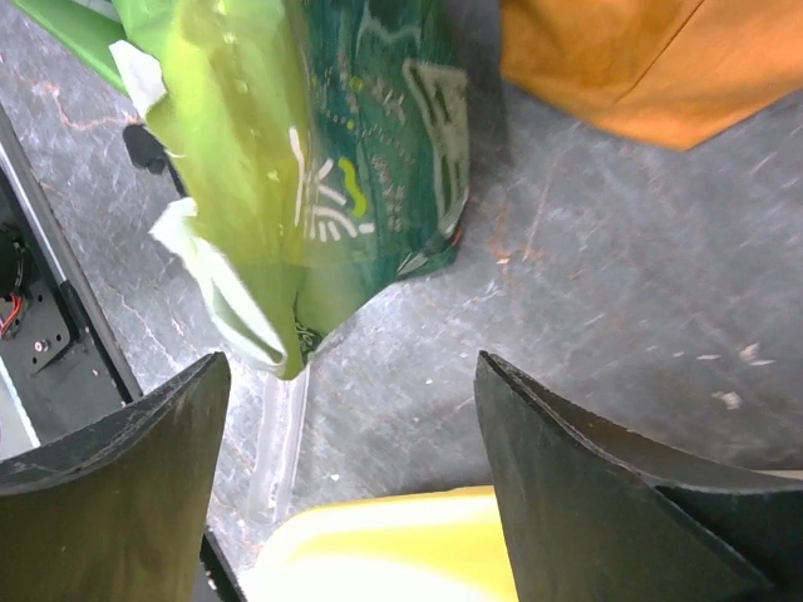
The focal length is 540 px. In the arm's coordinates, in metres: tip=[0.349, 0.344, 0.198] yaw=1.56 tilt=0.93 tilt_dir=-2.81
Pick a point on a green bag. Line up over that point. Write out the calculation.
Green bag: pixel (232, 88)
Spot straight below the gripper: (480, 322)
Offset right in the picture ≈ -0.019 m
Offset up in the picture ≈ 0.071 m
Picture right, in the arm's axes = (cos(yaw), sin(yaw)) = (cos(1.56), sin(1.56)) = (0.011, 1.000)
Picture up, in the arm's axes = (-sin(yaw), cos(yaw)) = (-1.000, 0.011)
Move = offset right * picture right + offset up * picture up = -0.019 * (0.011, 1.000) + 0.071 * (-1.000, 0.011) = (-0.071, -0.018) m
New position = tip + move = (0.349, 0.344) + (-0.071, -0.018) = (0.278, 0.326) m
Length of the move = sqrt((-0.071)^2 + (-0.018)^2) = 0.073 m
Lined up already (within 0.02 m)? 0.073 >= 0.02, so no
